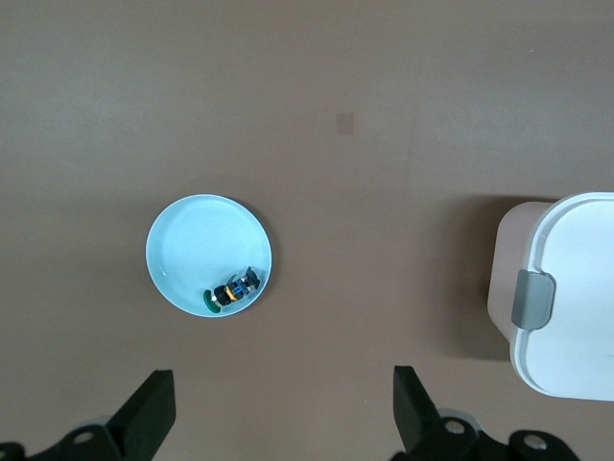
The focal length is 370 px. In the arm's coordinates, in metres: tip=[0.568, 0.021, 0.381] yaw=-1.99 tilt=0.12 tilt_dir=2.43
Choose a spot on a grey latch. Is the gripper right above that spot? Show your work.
Grey latch: pixel (533, 298)
Spot straight below the gripper: (312, 223)
Error right in the picture ~ 0.239 m
Error up in the picture ~ -0.054 m
Picture right, in the arm's axes = (cos(yaw), sin(yaw)) = (cos(-1.99), sin(-1.99)) = (-0.407, -0.913)
Picture up, in the arm's axes = (-sin(yaw), cos(yaw)) = (0.913, -0.407)
Move = error right * picture right + error up * picture up = 0.239 * (-0.407, -0.913) + (-0.054) * (0.913, -0.407) = (-0.147, -0.196) m
Goal = tip + move = (0.568, 0.021) + (-0.147, -0.196) = (0.421, -0.175) m
Length of the move = sqrt((-0.147)**2 + (-0.196)**2) = 0.245 m
Lined up (within 0.02 m)? 0.245 >= 0.02, so no
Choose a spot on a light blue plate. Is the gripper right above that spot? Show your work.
Light blue plate: pixel (205, 237)
Spot straight below the gripper: (312, 223)
Error right in the picture ~ -0.158 m
Error up in the picture ~ -0.020 m
Picture right, in the arm's axes = (cos(yaw), sin(yaw)) = (cos(-1.99), sin(-1.99)) = (-0.407, -0.913)
Picture up, in the arm's axes = (-sin(yaw), cos(yaw)) = (0.913, -0.407)
Move = error right * picture right + error up * picture up = -0.158 * (-0.407, -0.913) + (-0.020) * (0.913, -0.407) = (0.046, 0.152) m
Goal = tip + move = (0.568, 0.021) + (0.046, 0.152) = (0.614, 0.173) m
Length of the move = sqrt(0.046**2 + 0.152**2) = 0.159 m
Lined up (within 0.02 m)? 0.159 >= 0.02, so no
